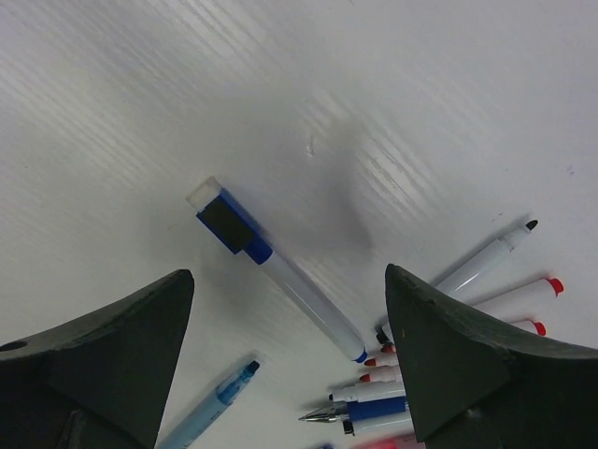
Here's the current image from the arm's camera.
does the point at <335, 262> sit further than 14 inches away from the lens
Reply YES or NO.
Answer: NO
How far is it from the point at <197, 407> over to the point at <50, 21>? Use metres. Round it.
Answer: about 0.18 metres
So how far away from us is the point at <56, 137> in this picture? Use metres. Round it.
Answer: about 0.14 metres
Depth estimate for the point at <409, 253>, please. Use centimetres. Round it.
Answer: about 16 centimetres
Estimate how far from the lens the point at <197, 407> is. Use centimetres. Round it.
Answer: about 19 centimetres
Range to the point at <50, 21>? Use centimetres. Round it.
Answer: about 13 centimetres
